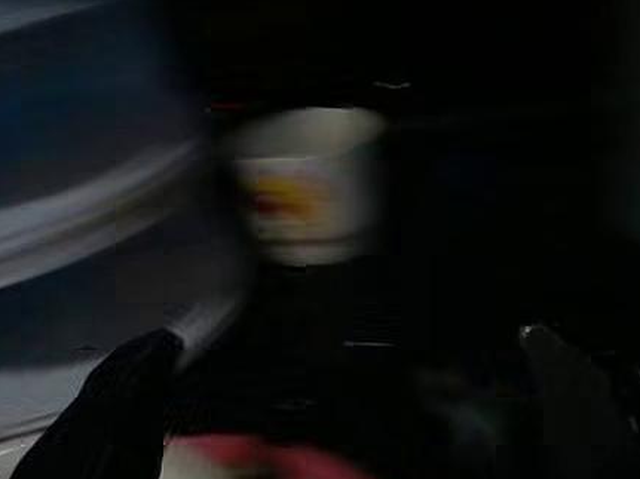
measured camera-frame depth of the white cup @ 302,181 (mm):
368
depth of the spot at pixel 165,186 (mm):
294
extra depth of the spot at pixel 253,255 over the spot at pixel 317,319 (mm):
54
